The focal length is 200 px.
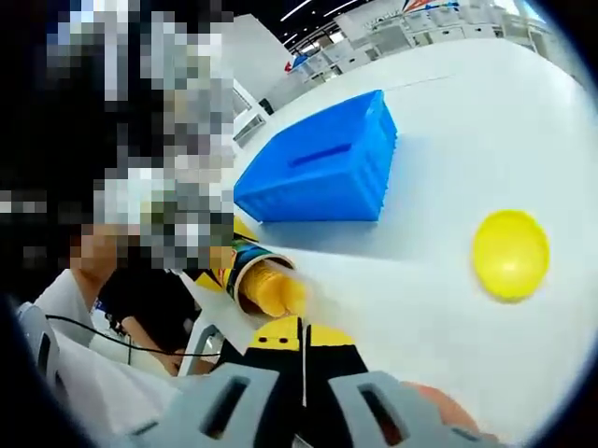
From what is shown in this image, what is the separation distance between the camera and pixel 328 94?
63.9 cm

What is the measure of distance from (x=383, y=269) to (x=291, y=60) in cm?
352.2

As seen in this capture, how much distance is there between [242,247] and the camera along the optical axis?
0.189 metres

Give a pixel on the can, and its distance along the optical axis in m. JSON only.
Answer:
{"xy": [244, 271], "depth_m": 0.159}

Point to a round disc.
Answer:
(511, 254)

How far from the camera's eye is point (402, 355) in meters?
0.104

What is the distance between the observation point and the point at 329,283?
0.182 metres

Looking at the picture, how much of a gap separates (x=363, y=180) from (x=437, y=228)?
3.02 inches

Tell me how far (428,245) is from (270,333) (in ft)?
0.444

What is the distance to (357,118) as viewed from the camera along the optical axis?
0.249 meters

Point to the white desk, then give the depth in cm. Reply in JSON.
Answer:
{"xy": [448, 121], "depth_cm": 19.6}

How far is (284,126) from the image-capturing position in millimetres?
703

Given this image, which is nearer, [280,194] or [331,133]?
[280,194]

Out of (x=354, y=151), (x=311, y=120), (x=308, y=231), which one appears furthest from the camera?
(x=311, y=120)

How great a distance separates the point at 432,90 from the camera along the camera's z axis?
0.261 m

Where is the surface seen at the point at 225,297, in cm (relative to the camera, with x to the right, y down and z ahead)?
(-13.1, 11.3, 27.4)

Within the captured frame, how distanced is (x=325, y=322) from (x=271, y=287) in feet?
0.191

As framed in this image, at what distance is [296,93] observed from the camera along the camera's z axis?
229.8cm

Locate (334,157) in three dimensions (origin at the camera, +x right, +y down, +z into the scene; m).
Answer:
(0.039, -0.111, 0.309)

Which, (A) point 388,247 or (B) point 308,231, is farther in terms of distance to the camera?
(B) point 308,231
